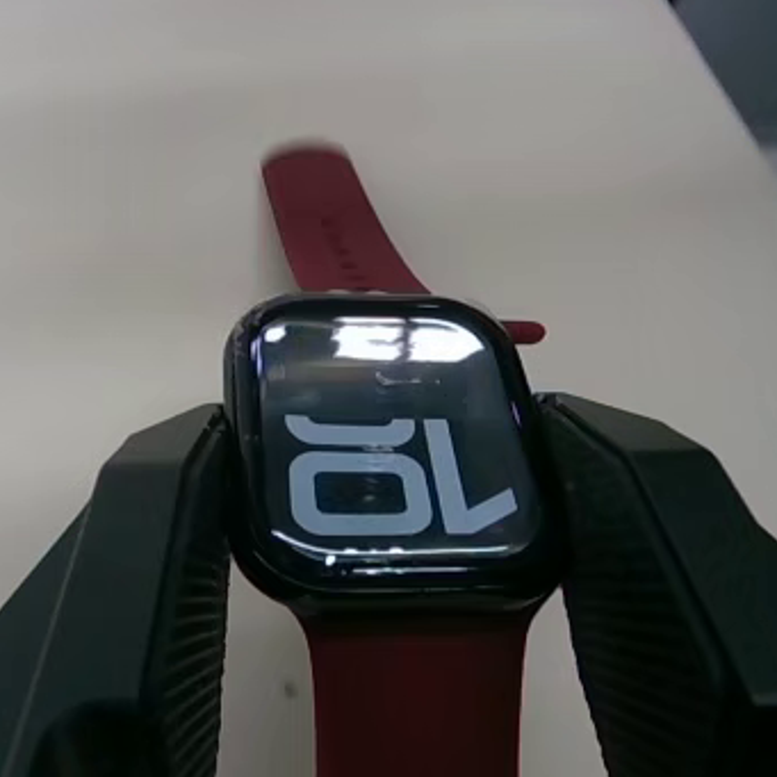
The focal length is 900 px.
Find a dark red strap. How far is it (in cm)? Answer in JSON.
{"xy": [415, 707], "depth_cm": 8.2}
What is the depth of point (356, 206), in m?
0.17
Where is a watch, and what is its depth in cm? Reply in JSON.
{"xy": [404, 525], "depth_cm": 8.6}
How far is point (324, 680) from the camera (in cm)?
8.5
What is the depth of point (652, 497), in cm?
7.4
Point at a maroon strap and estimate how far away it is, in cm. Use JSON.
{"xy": [333, 238], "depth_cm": 16.1}
